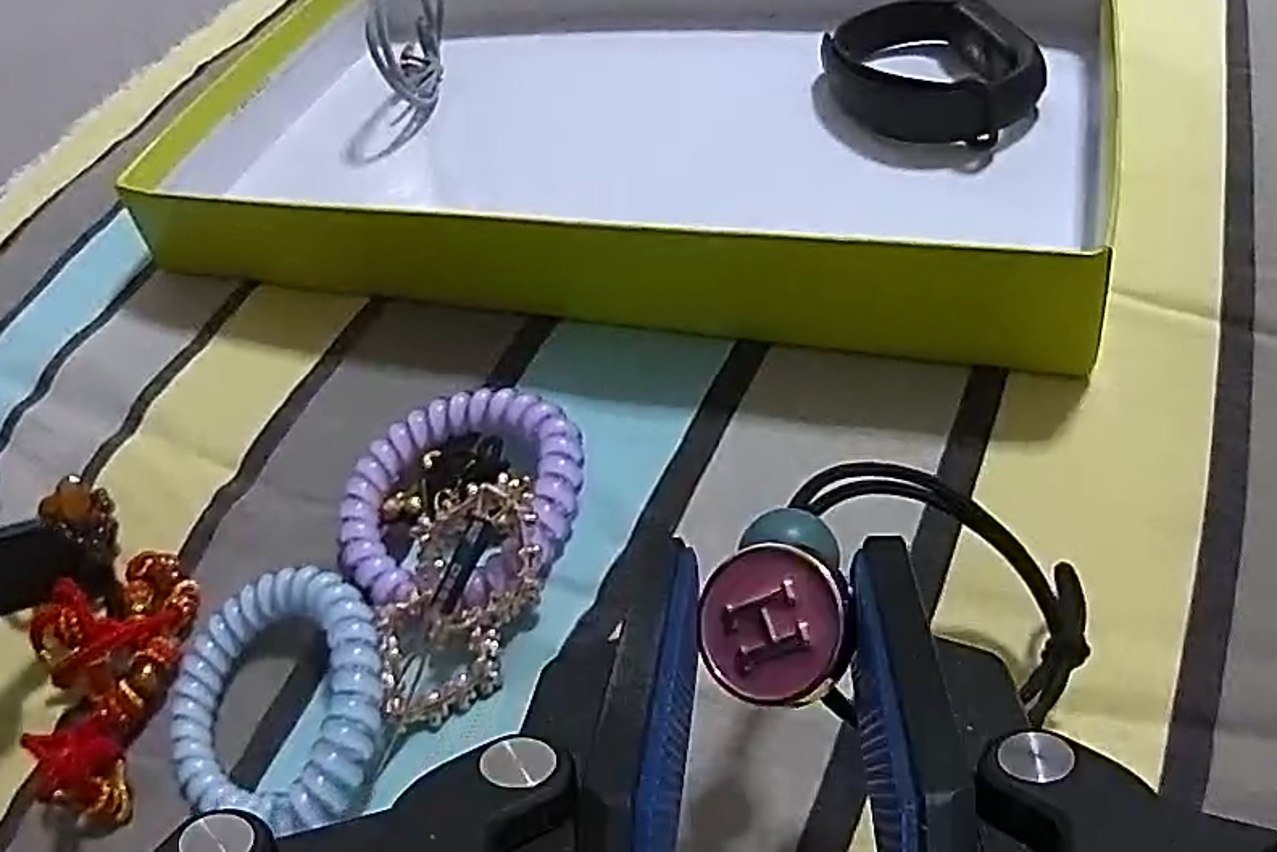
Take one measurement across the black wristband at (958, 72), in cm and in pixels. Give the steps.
Physical size ≈ 6.0 cm
Edges: (824, 72), (1047, 72)
Size in pixels = 1047 − 824 = 223 px
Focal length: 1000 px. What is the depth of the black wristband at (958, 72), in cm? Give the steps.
Depth = focal length × physical size ÷ size in pixels = 1000 × 6.0 ÷ 223 = 26.9 cm
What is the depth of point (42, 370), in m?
0.249
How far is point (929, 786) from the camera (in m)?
0.076
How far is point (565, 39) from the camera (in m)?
0.331
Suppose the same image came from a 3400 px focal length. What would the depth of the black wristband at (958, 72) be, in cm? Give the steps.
Depth = focal length × physical size ÷ size in pixels = 3400 × 6.0 ÷ 223 = 91.5 cm
